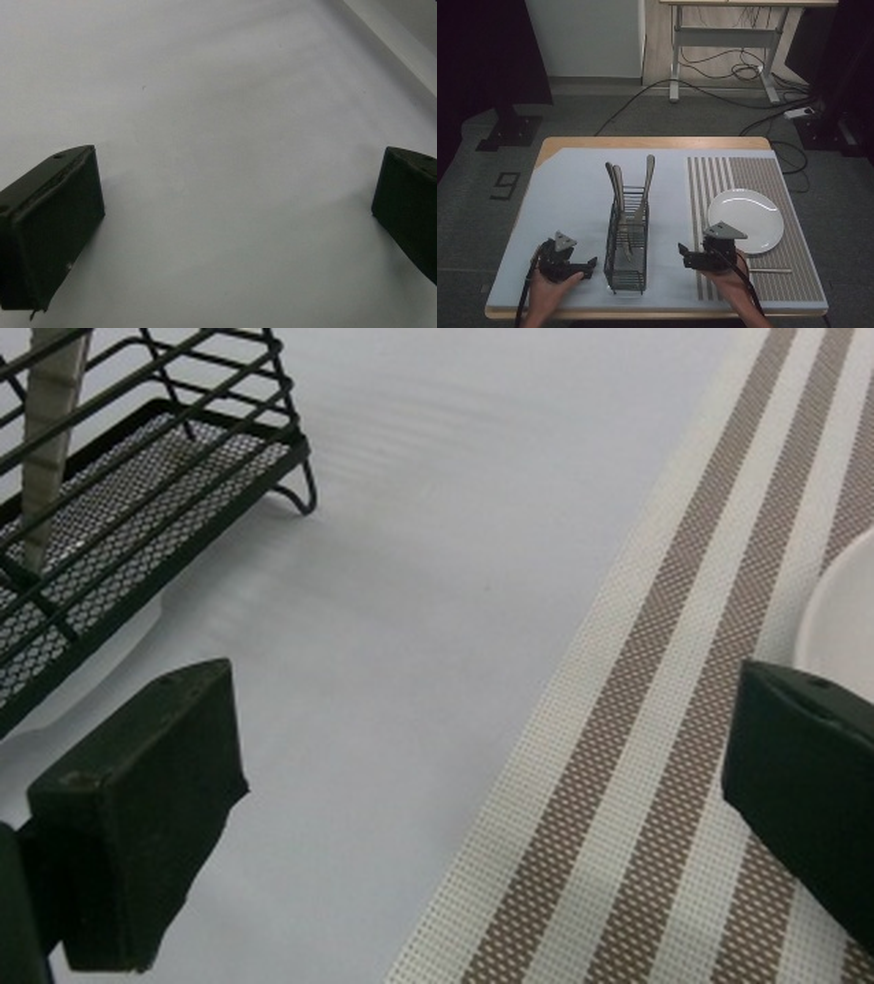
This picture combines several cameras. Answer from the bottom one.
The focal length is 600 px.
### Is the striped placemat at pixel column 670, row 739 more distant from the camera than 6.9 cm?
yes

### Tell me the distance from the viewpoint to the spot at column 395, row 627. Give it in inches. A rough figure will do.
8 in

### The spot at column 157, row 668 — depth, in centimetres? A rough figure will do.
19 cm

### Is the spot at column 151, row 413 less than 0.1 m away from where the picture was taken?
no

